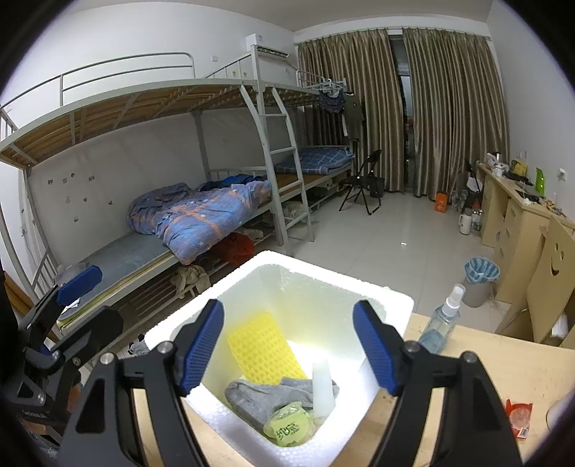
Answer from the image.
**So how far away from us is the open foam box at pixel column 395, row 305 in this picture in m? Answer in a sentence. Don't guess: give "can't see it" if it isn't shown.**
It's roughly 0.163 m from the lens.

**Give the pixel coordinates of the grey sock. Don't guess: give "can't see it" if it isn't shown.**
column 266, row 393

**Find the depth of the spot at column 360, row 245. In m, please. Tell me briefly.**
1.930 m.

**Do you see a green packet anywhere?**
Yep.

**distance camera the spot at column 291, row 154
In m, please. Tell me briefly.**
3.137 m or so.

